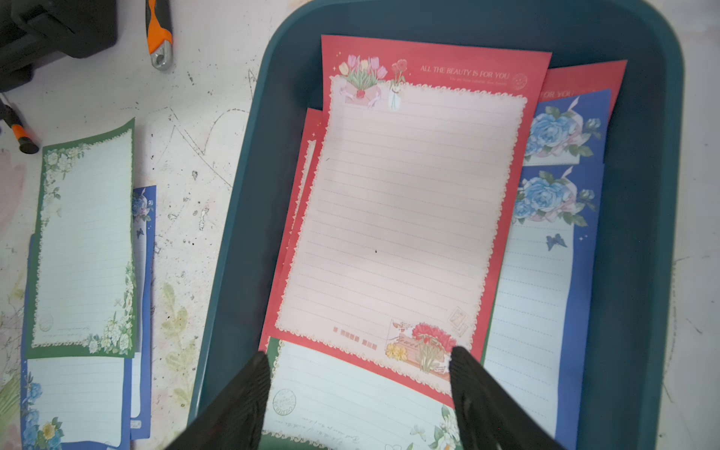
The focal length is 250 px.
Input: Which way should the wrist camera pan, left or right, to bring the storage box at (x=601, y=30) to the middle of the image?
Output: right
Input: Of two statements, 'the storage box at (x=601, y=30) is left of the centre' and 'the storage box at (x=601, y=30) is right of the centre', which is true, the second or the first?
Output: the second
